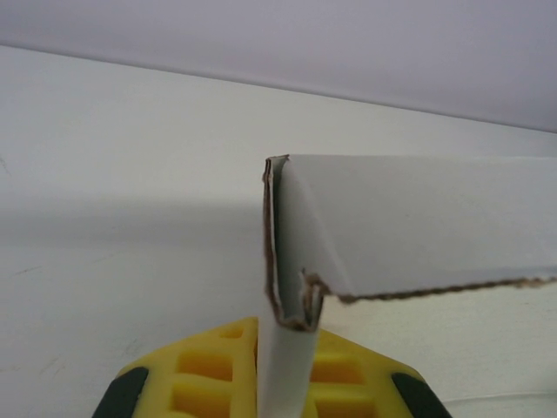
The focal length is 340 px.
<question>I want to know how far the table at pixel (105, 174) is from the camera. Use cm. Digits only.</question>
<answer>32.7</answer>
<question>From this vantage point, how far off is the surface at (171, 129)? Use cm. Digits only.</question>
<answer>39.6</answer>
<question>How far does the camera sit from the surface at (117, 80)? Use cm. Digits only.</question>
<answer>43.6</answer>
